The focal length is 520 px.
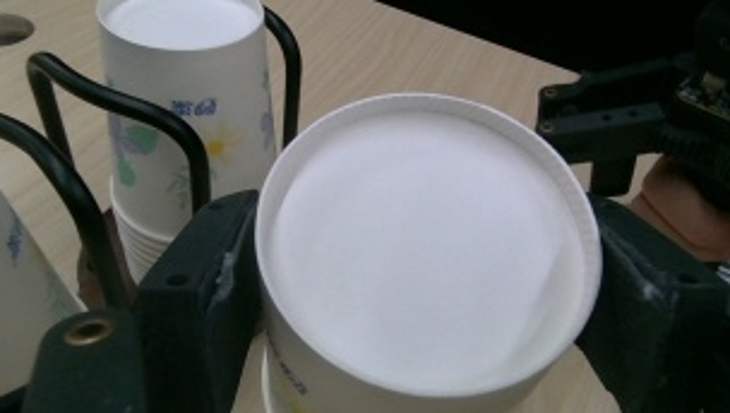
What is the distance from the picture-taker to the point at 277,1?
0.484 metres

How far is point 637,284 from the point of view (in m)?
0.074

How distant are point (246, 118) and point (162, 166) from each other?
3.4 centimetres

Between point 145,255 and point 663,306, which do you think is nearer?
point 663,306

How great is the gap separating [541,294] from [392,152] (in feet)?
0.108

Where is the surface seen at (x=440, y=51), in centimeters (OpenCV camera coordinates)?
(6.8, -14.0, 46.8)

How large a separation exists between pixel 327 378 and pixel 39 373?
0.035m

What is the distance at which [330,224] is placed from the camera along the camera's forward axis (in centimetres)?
8.3

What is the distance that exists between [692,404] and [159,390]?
0.240 feet

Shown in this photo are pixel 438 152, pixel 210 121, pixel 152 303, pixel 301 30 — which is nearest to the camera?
pixel 152 303

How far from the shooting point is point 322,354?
0.229 ft

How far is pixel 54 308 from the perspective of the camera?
0.148 metres

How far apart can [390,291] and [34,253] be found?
0.112 metres

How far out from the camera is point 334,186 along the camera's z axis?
0.281 feet

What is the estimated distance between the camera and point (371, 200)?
0.085m

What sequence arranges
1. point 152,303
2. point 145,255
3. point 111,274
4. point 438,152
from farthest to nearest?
point 145,255 → point 111,274 → point 438,152 → point 152,303

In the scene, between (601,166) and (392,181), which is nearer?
(392,181)

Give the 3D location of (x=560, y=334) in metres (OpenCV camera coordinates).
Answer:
(0.028, 0.018, 0.075)

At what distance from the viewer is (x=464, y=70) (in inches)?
17.74

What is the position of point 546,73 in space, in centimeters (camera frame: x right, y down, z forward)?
(16.4, -12.1, 47.2)

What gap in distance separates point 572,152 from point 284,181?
0.161 metres

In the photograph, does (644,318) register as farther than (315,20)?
No

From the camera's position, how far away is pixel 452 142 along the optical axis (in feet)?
0.297
